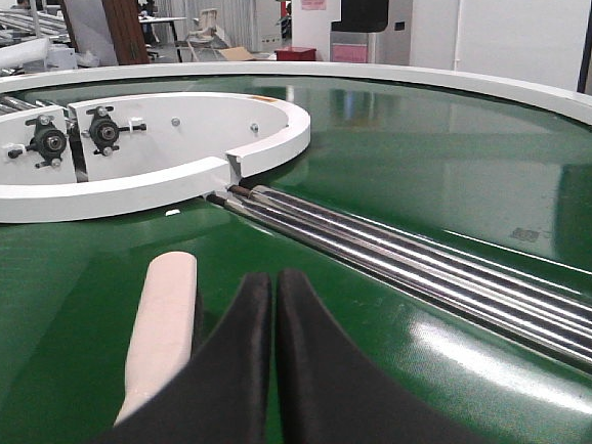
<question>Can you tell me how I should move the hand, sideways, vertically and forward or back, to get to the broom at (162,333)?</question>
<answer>I'd say 64 mm left, 124 mm down and 149 mm forward.</answer>
